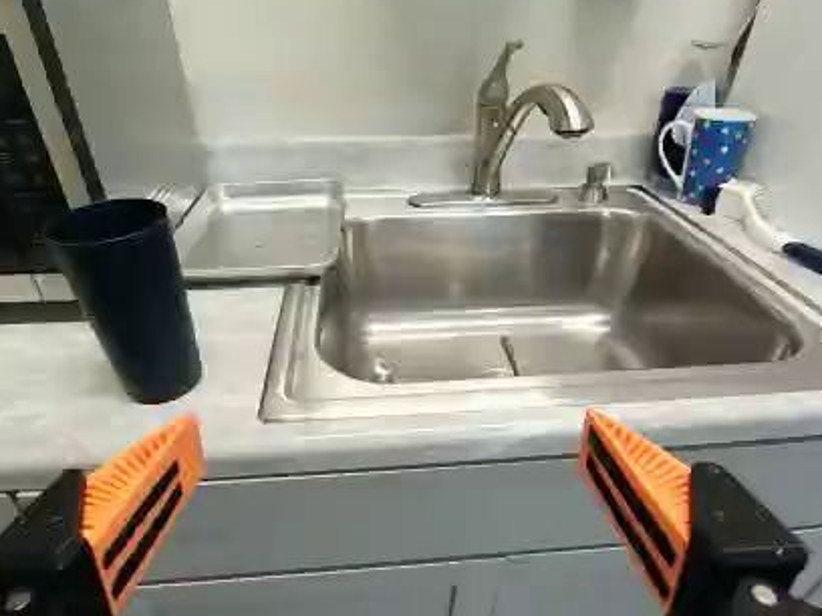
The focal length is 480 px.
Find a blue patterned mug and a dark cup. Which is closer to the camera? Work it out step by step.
Blue patterned mug: at (716, 135), depth ≈ 74.0 cm
Dark cup: at (115, 250), depth ≈ 34.8 cm
Comparison: 34.8 < 74.0
Answer: dark cup
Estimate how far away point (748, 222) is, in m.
0.717
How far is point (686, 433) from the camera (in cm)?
43.0
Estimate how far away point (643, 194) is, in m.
0.863
